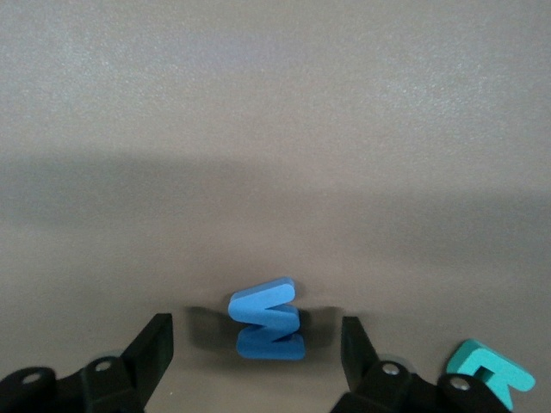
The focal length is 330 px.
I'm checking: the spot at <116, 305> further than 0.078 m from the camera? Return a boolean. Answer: True
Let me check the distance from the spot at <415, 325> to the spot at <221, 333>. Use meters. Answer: 0.093
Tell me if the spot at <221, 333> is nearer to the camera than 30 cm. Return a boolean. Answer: True
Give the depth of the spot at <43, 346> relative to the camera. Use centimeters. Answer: 16.6
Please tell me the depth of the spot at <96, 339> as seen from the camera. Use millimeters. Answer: 164
